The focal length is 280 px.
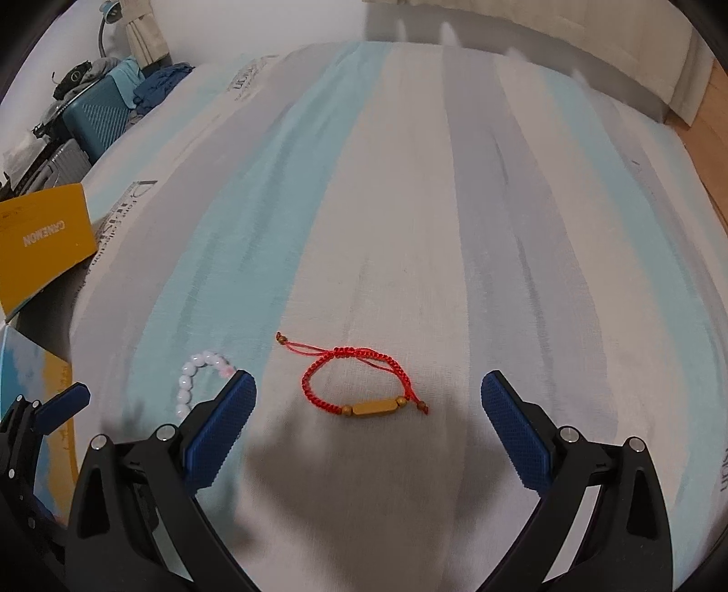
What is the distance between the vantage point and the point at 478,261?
23.7cm

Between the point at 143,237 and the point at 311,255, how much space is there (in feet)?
0.817

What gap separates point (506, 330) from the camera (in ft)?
0.662

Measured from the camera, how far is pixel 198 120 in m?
0.447

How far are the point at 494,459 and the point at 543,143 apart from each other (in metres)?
0.473

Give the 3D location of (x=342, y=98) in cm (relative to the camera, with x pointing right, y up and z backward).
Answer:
(-5.3, 36.5, -42.2)

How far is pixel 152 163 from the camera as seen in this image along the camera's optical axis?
0.376 m

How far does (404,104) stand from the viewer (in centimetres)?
40.1

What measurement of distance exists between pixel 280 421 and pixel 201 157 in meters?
0.423

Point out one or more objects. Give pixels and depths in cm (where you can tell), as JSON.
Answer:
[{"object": "bead bracelet", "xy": [196, 380]}, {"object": "gold tube bead", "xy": [375, 408], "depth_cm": 17.1}]

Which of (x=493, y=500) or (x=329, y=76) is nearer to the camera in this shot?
(x=493, y=500)

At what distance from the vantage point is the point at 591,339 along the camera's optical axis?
0.193 metres

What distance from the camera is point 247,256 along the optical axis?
0.802ft

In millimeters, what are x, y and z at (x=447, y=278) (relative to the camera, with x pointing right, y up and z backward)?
(63, 15, -228)

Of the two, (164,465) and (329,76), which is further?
(329,76)

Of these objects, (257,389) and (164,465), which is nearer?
(164,465)

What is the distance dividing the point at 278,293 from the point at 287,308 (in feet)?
0.057

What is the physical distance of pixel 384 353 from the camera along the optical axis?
0.195 m
